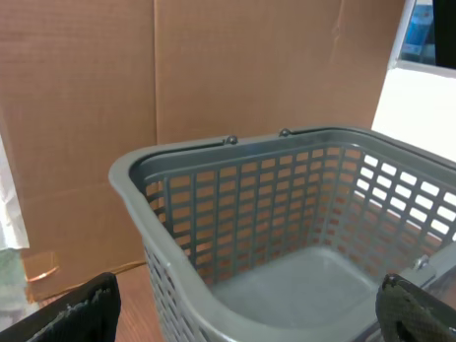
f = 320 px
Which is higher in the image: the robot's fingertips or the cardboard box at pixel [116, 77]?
the cardboard box at pixel [116, 77]
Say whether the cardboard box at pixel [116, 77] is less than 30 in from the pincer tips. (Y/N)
Y
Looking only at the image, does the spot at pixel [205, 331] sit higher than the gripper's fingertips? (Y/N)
N
